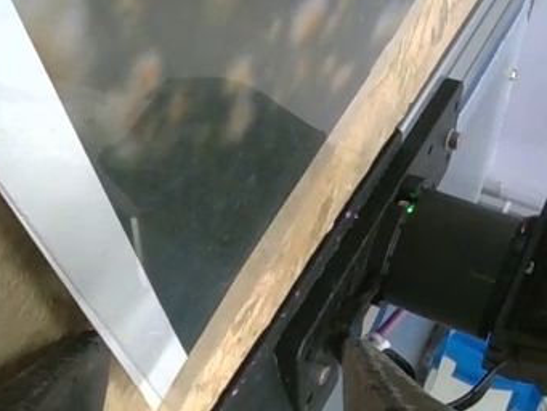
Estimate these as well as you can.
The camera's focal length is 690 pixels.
Operator: How far into the scene is point 124,52, counting from the camera?
Robot: 4.9in
Operator: Between point 170,325 and point 239,284, which is at greater depth?
Robot: point 239,284
Operator: Point 401,18 is how far from point 124,52?
Robot: 6.5in
Operator: Tell me how far into the scene point 186,90 sits, measured from the camera.
Robot: 5.8in
Operator: what is distance between point 170,325 and point 239,284
Robot: 1.6in
Operator: distance from camera to point 119,159?
Robot: 5.2in
